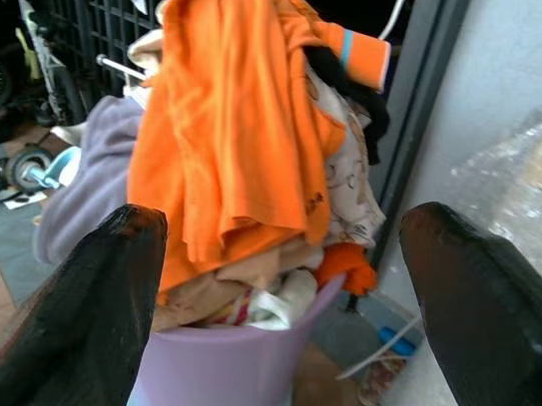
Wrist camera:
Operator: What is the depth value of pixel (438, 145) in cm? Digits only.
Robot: 85.8
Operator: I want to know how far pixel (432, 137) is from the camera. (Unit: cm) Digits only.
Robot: 86.4
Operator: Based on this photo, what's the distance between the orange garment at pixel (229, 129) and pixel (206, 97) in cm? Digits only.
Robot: 4.5
